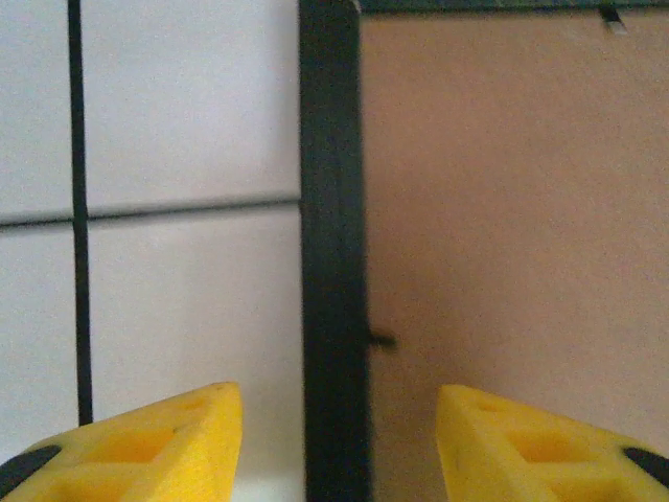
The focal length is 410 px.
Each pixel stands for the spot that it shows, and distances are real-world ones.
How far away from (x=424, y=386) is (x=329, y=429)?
0.089ft

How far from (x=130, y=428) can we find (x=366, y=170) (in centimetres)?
8.1

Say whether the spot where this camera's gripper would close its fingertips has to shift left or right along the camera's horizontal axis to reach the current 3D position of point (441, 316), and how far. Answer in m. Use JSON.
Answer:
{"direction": "right", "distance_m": 0.028}

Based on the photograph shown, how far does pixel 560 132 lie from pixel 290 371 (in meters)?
0.100

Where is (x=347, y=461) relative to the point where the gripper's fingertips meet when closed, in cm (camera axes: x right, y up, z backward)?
(0.2, -2.0, -1.3)

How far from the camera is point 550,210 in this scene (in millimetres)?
113

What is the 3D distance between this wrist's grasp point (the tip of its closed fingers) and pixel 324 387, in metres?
0.015

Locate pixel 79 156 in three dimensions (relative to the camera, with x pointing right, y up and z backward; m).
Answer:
(-0.071, 0.027, -0.115)

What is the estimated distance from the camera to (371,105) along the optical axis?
0.116m

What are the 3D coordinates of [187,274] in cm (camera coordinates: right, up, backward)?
(-3.9, -0.6, -11.2)

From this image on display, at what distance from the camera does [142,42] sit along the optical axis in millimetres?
118

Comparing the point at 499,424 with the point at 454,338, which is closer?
the point at 499,424

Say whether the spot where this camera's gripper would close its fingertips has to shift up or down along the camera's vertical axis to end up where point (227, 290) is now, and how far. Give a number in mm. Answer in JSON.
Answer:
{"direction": "up", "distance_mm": 24}

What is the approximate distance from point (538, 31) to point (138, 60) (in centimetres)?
11.6

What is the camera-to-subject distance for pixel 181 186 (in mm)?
115

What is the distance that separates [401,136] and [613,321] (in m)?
0.076

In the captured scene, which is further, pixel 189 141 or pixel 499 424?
pixel 189 141

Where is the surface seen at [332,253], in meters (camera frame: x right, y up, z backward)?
(0.000, 0.000, -0.110)

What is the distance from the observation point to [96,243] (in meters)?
0.113

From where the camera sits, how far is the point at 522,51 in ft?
0.385

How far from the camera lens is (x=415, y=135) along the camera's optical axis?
11.5 cm

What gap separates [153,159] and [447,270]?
8.7cm

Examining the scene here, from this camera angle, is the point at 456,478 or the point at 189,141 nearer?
the point at 456,478

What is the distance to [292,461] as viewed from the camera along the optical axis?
0.108 metres

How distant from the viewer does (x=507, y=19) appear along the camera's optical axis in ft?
0.388
